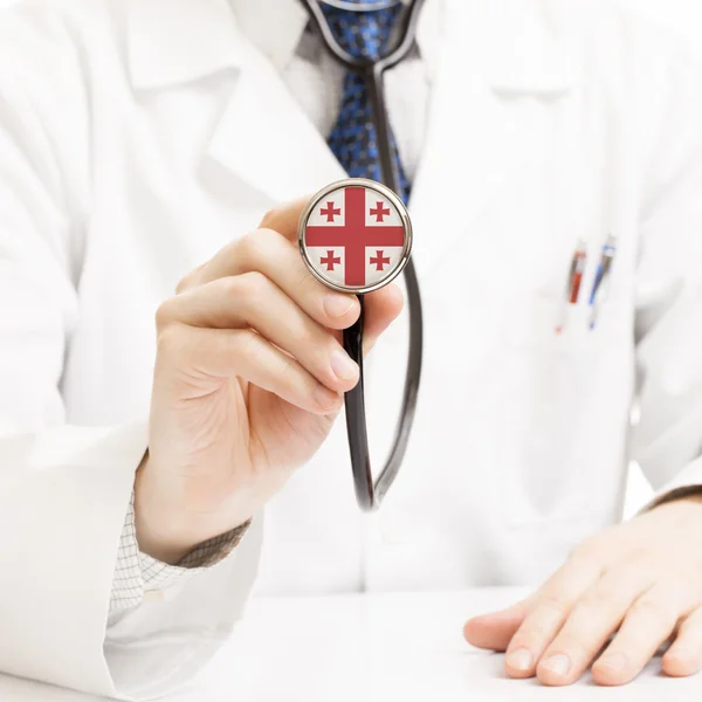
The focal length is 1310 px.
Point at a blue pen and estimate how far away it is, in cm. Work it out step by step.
Position in the image: (601, 279)
Edges: (590, 328), (611, 235)
Span in pixels = √((611 - 590)² + (328 - 235)²) = 95 px
Real span ≈ 5.8 cm
Depth = focal length × real span / span in pixels = 1310 × 5.8 / 95 = 80.0 cm
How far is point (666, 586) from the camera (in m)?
0.634
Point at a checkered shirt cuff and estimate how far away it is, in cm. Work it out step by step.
Position in the image: (157, 571)
Edges: (112, 579), (245, 532)
Span in pixels = √((245 - 112)² + (579 - 532)²) = 141 px
Real span ≈ 6.9 cm
Depth = focal length × real span / span in pixels = 1310 × 6.9 / 141 = 64.1 cm
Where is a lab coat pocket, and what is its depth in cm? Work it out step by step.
Position in the image: (551, 413)
Edges: (546, 521), (556, 301)
Span in pixels = √((556 - 546)² + (521 - 301)²) = 220 px
Real span ≈ 13.7 cm
Depth = focal length × real span / span in pixels = 1310 × 13.7 / 220 = 81.6 cm
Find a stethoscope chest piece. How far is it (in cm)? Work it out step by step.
Position in the image: (355, 235)
Edges: (351, 178), (359, 294)
Span in pixels = √((359 - 351)² + (294 - 178)²) = 116 px
Real span ≈ 4.8 cm
Depth = focal length × real span / span in pixels = 1310 × 4.8 / 116 = 54.2 cm
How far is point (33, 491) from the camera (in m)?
0.633
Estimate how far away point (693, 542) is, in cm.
66.5
